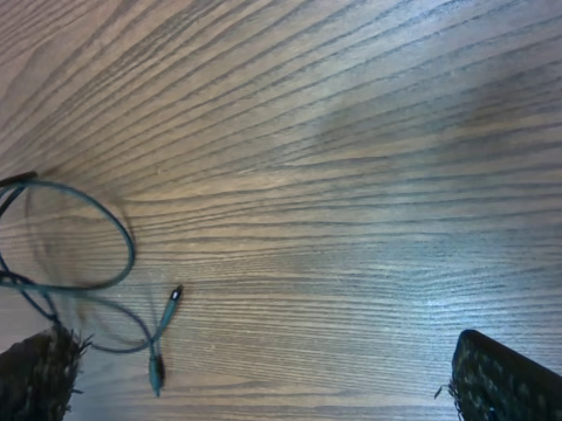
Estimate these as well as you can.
Input: How far does the spot at pixel (160, 323) lie from the point of view of this shot?
Output: 316 mm.
Input: Which of these is closer to the viewer: the spot at pixel (514, 260) or the spot at pixel (107, 379)?
Output: The spot at pixel (514, 260).
Input: How far apart, point to point, are the spot at pixel (107, 379) and the spot at pixel (204, 227)?
Output: 253 mm.
Input: How far does the spot at pixel (545, 306) lie from the point of view of this shot?
Output: 190 mm.
Input: Need to know how much deeper the spot at pixel (204, 227) is than the spot at pixel (526, 190).
Output: 87 mm.
Input: Range to the spot at pixel (497, 183)?
Output: 178 mm.
Input: Q: distance between the spot at pixel (545, 306) and the spot at pixel (497, 183)?
Output: 69 mm.
